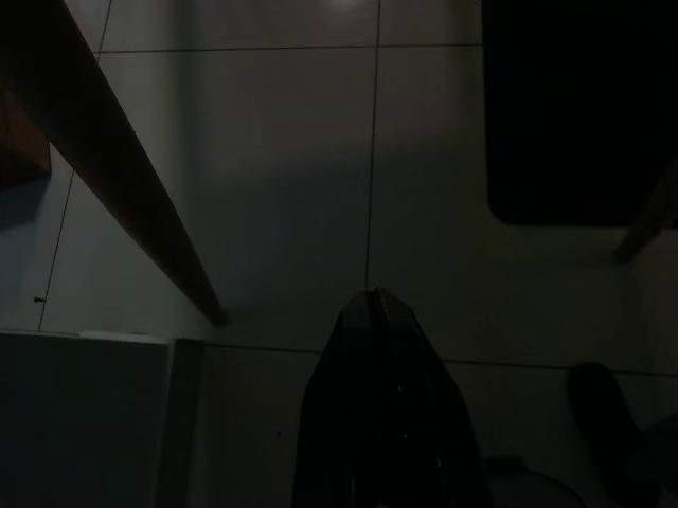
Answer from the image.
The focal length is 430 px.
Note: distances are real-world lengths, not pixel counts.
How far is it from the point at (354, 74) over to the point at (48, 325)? 70.0 centimetres.
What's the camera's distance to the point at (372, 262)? 69.6 centimetres.
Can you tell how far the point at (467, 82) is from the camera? 75.8 centimetres.
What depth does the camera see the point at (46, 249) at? 76.1 centimetres.
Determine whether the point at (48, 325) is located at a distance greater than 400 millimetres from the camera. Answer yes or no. Yes.
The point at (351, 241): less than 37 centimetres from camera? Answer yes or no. No.
